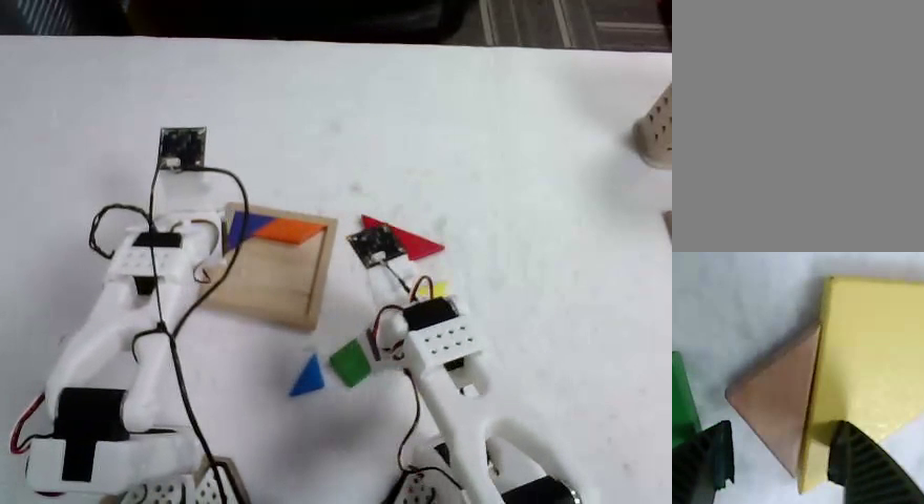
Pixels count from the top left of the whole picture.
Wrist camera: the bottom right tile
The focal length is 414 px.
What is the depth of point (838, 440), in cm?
11.4
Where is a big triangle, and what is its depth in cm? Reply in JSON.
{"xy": [917, 349], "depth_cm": 11.5}
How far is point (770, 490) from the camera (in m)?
0.137
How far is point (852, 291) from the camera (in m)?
0.110
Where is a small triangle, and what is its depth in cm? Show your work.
Location: (779, 405)
Endpoints: (729, 385), (809, 399)
Span in the image = √((809 − 729)² + (399 − 385)²) = 81 px
Real span ≈ 2.4 cm
Depth = focal length × real span / span in the image = 414 × 2.4 / 81 = 12.3 cm
